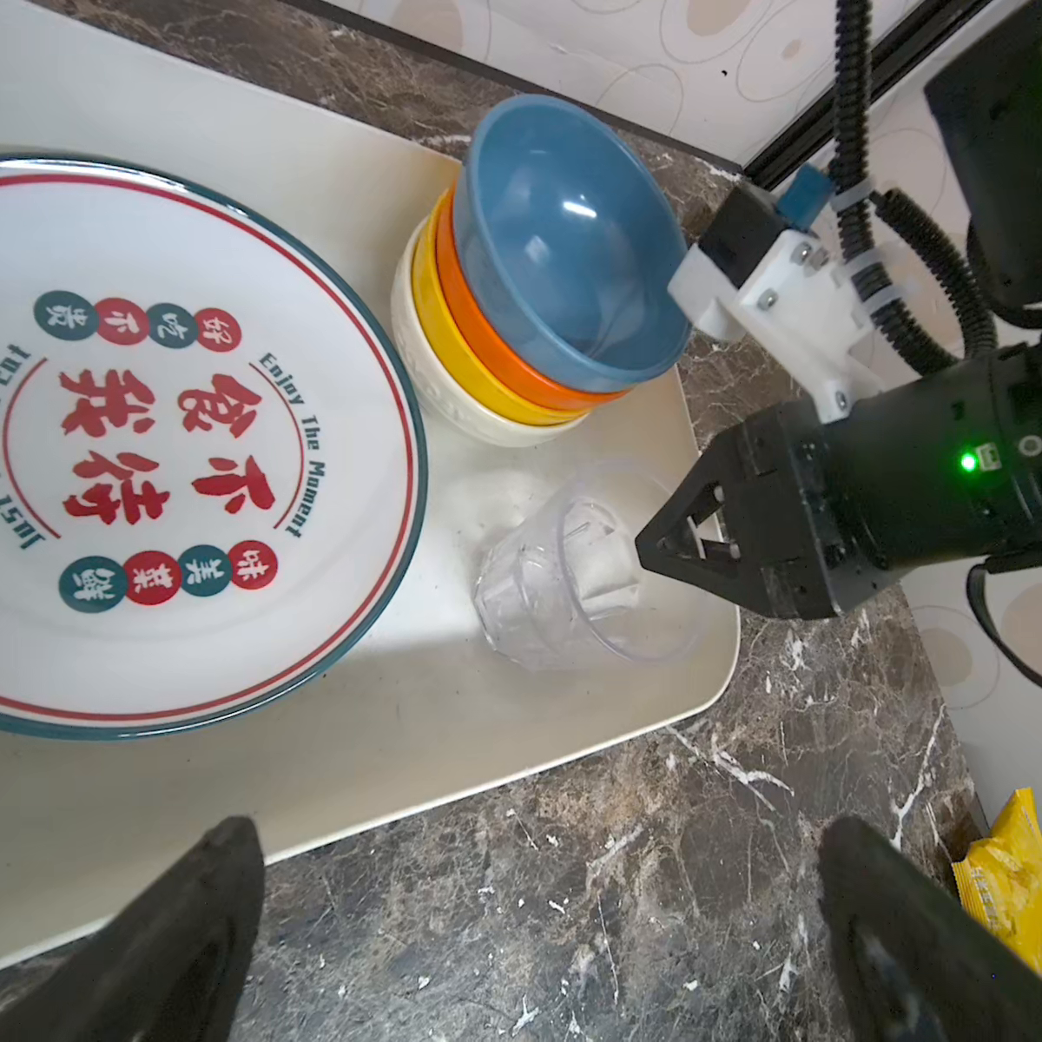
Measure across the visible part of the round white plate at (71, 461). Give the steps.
Actual size ≈ 19.1 cm
Opposite edges: (70, 158), (70, 736)
Size in pixels = 736 - 158 = 578 px
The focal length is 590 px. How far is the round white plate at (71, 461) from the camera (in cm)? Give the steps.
Depth = focal length × actual size / size in pixels = 590 × 19.1 / 578 = 19.5 cm
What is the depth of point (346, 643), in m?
0.222
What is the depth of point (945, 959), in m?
0.068
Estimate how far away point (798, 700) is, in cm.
43.3
